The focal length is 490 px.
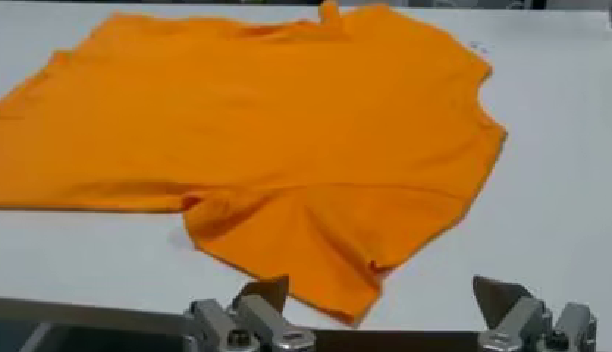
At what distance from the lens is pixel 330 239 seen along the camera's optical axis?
34.6cm

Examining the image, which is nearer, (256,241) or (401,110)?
(256,241)

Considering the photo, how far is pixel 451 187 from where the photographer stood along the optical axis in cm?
38.3

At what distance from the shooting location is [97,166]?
0.450 m

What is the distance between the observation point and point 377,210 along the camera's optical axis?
368 millimetres

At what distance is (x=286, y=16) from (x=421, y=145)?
409 millimetres

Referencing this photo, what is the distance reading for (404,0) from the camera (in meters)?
1.697

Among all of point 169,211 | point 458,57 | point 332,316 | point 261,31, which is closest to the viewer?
point 332,316

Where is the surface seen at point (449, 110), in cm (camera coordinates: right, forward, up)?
(14.7, 48.2, 6.6)

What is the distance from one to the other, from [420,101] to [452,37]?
7.78 inches

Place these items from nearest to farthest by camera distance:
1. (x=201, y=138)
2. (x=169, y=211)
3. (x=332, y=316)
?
(x=332, y=316) → (x=169, y=211) → (x=201, y=138)

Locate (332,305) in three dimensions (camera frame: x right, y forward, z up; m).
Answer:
(0.017, 0.300, -0.080)

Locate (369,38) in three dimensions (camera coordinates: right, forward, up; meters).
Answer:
(0.086, 0.650, 0.185)

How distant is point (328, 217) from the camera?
1.185ft

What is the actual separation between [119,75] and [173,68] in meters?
0.063

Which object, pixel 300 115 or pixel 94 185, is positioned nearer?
pixel 94 185

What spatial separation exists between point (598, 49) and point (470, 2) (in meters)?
1.527

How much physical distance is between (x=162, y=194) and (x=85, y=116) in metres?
0.179

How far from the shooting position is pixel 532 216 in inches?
13.77

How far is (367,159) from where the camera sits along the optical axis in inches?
16.78

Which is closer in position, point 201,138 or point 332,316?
point 332,316

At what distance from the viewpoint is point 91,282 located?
34.0 cm

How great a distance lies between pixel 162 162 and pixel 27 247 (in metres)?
0.122
